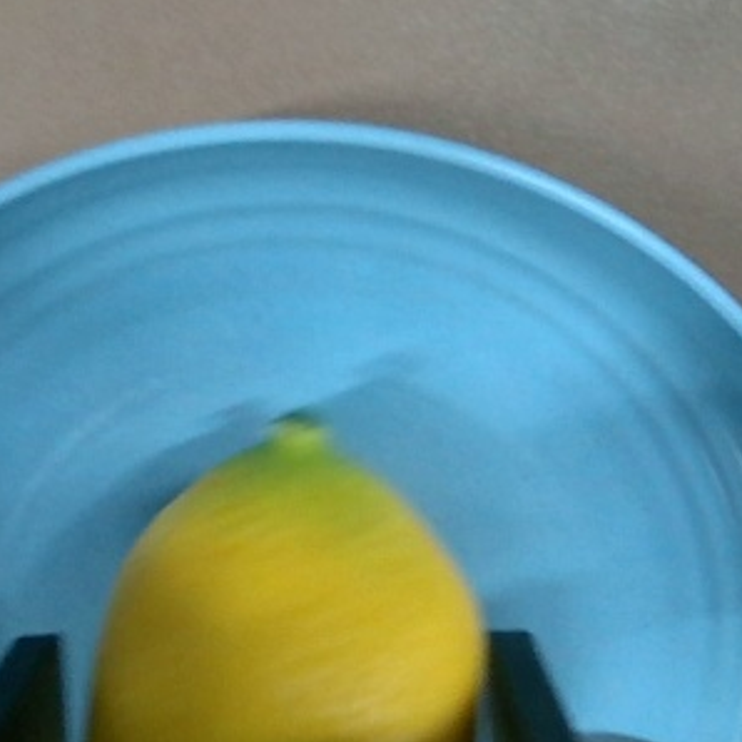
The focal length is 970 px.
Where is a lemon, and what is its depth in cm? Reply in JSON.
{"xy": [282, 671], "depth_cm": 12.6}
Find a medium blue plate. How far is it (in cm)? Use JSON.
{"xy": [13, 384], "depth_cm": 15.6}
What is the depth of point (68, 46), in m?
0.160
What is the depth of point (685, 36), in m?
0.159
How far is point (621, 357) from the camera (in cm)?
15.5
